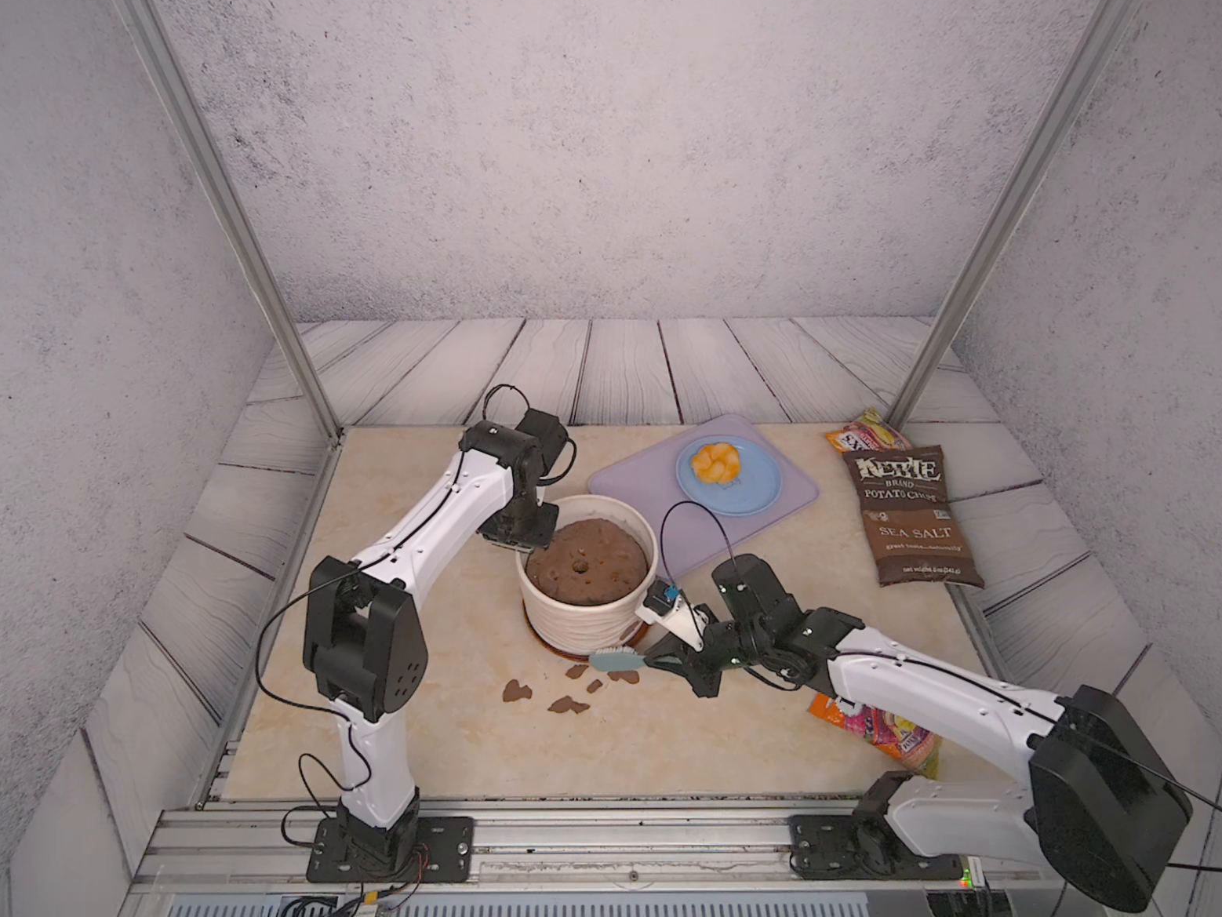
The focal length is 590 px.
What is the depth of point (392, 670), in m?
0.496
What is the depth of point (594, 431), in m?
1.248
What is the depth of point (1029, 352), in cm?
89.7
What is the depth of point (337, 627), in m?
0.499
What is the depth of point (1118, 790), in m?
0.445
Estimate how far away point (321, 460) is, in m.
1.245
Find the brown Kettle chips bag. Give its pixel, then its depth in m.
(900, 492), 1.073 m
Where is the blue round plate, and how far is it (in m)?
(757, 487), 1.126 m
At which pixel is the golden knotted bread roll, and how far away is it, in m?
(716, 463), 1.123 m
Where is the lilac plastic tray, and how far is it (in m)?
(794, 489), 1.119 m
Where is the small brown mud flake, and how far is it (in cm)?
(565, 703), 87.3 cm
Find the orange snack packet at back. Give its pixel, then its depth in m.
(868, 431), 1.180 m
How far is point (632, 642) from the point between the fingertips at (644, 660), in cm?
10.5
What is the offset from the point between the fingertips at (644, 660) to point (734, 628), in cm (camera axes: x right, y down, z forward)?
10.0, -6.5, -8.3
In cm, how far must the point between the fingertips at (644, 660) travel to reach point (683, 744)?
14.7
